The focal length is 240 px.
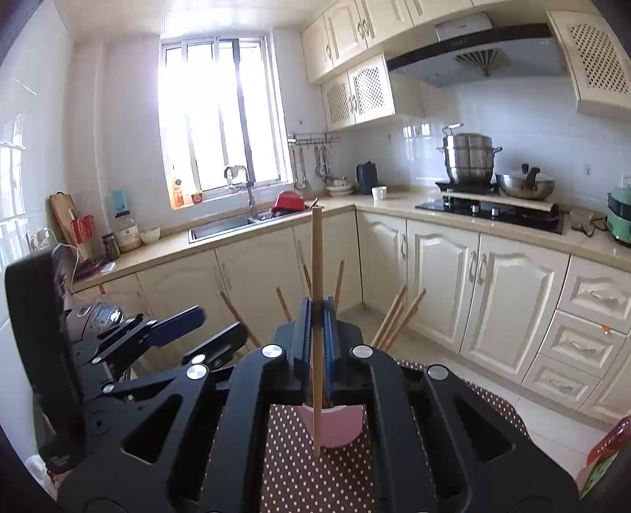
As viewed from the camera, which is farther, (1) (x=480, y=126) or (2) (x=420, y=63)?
(1) (x=480, y=126)

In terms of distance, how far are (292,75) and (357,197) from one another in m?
1.180

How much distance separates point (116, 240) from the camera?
1139mm

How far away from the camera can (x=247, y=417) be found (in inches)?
1.91

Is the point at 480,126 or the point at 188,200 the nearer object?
the point at 480,126

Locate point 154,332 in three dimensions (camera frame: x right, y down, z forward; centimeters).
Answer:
(-12.1, 6.7, 14.4)

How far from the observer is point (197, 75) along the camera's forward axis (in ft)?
4.552

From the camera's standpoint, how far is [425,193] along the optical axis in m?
1.532

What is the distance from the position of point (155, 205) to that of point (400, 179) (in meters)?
1.847

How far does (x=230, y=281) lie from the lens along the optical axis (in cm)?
118.4

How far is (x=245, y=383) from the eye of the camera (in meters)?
0.061

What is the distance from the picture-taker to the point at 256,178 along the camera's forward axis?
6.048 ft

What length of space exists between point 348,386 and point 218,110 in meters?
1.962

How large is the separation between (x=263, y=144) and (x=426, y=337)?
1.808 metres

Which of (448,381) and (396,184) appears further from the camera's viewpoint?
(396,184)

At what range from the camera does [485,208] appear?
90.3 centimetres

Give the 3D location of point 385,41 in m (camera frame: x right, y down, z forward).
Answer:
(0.396, -1.167, 0.998)
